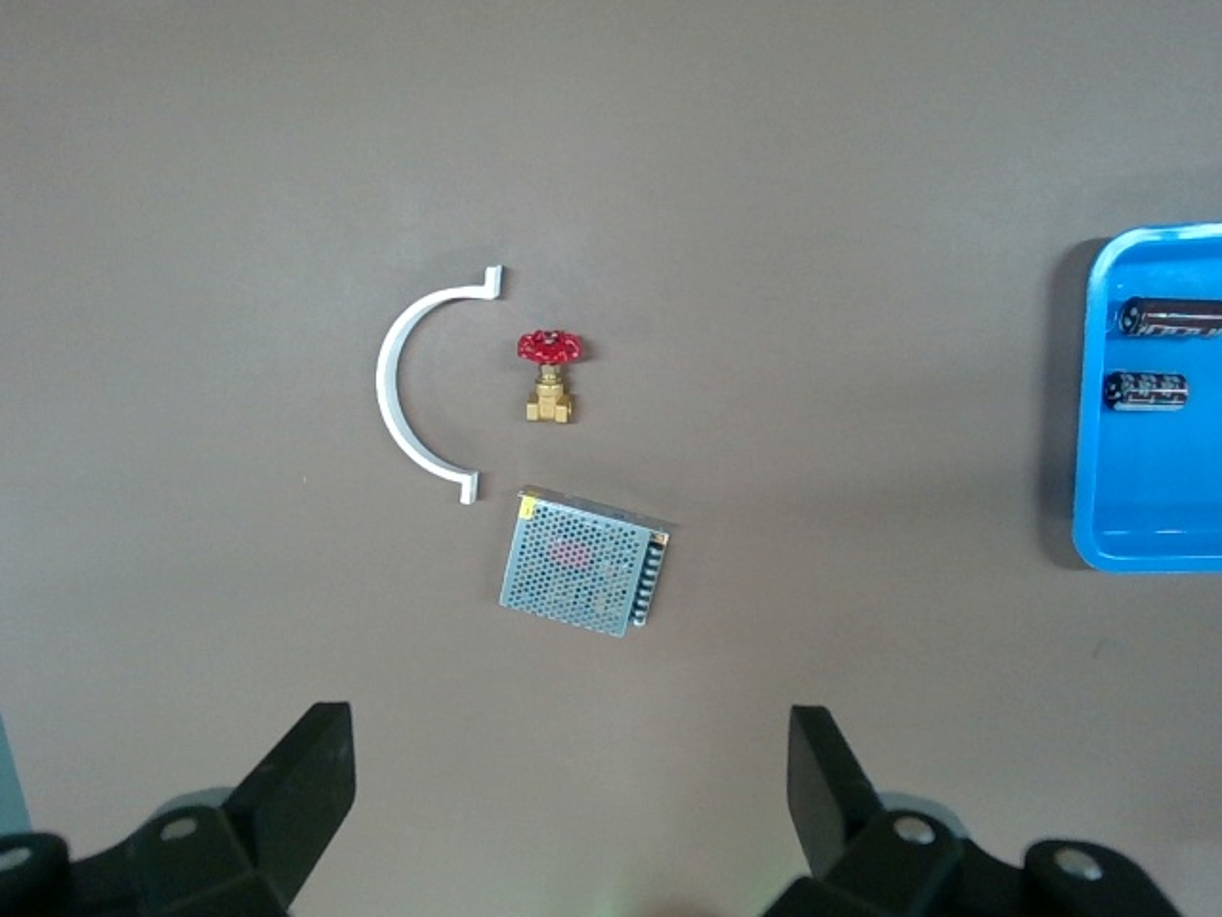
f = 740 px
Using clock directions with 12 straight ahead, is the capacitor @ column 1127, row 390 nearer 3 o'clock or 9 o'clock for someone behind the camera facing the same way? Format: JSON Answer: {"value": "3 o'clock"}
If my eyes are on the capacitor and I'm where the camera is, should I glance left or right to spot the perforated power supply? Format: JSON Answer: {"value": "left"}
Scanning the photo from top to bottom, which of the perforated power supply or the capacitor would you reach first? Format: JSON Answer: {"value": "the capacitor"}
